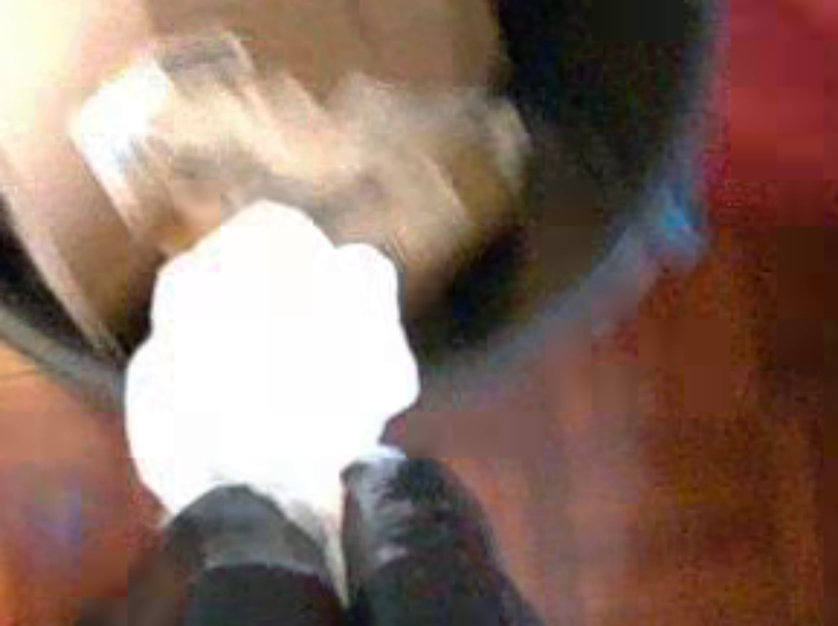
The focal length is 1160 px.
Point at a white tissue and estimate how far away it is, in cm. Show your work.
Pixel: (271, 378)
Edges: (140, 350), (415, 375)
Span in pixels = sqrt((415 - 140)^2 + (375 - 350)^2) = 276 px
Actual span: about 2.6 cm
Distance from the camera = focal length * actual span / span in pixels = 1160 * 2.6 / 276 = 10.9 cm
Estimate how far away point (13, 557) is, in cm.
66.2
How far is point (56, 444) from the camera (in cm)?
66.6
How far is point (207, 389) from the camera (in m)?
0.102
